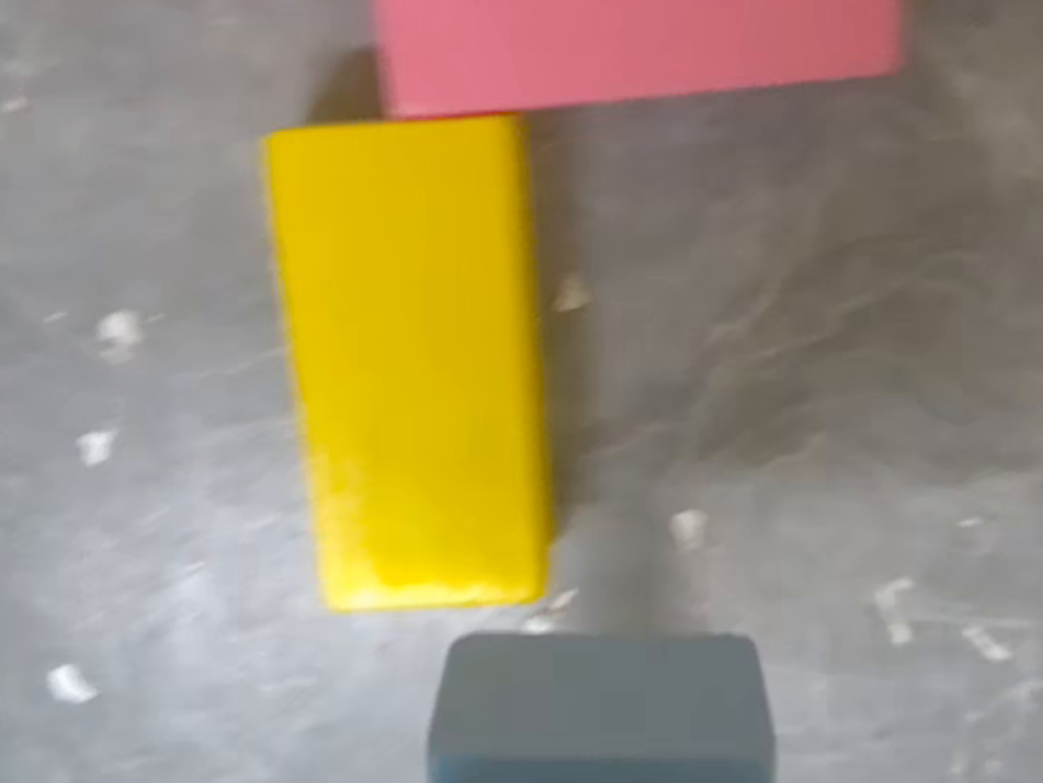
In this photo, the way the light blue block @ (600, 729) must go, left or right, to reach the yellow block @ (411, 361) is left.
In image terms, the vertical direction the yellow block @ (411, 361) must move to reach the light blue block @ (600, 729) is down.
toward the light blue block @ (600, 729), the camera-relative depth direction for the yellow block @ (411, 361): closer
